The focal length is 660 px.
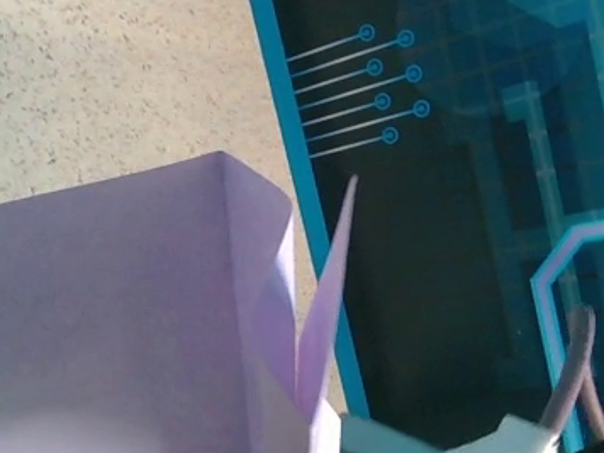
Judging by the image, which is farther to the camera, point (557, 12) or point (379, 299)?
point (379, 299)

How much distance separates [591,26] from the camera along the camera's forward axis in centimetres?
62.3

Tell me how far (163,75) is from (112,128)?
0.282 feet

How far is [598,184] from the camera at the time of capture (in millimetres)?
636

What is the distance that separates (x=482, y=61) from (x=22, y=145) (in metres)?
0.458

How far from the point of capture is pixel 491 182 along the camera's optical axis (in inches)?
26.77

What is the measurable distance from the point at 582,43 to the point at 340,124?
255 mm

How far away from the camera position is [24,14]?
41.4cm

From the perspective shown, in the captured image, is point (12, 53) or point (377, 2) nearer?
point (12, 53)

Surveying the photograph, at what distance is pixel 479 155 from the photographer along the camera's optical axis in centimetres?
68.2

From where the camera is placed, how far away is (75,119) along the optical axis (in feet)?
1.424

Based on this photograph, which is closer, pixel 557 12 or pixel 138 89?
pixel 138 89

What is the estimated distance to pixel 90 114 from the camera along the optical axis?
1.470ft

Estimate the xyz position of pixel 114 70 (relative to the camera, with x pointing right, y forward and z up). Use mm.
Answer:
(-136, 478, 112)

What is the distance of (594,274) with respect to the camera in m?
0.648

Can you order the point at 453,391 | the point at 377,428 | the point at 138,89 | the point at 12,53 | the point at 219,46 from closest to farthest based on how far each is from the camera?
1. the point at 377,428
2. the point at 12,53
3. the point at 138,89
4. the point at 219,46
5. the point at 453,391

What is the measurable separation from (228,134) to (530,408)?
0.422 m

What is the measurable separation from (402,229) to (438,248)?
0.044m

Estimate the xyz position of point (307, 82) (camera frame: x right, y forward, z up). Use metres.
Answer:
(0.006, 0.753, 0.162)

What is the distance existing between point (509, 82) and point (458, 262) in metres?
0.189

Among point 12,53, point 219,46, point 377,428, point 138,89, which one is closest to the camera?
point 377,428

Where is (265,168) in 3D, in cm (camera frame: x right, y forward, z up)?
(-3.6, 64.8, 5.6)

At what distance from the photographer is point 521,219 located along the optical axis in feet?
2.202
